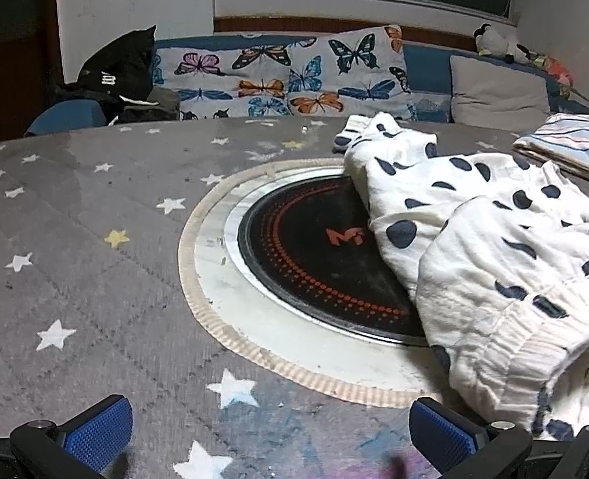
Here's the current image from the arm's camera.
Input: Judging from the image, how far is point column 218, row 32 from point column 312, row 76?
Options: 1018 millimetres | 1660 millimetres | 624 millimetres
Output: 624 millimetres
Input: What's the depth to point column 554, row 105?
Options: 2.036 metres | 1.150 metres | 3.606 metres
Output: 2.036 metres
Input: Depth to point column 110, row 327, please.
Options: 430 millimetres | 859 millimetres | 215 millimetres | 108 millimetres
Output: 215 millimetres
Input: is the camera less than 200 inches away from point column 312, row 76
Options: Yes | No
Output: Yes
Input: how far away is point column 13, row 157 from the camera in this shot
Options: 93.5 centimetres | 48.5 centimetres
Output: 48.5 centimetres
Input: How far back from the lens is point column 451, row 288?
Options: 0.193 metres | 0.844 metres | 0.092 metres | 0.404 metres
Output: 0.193 metres
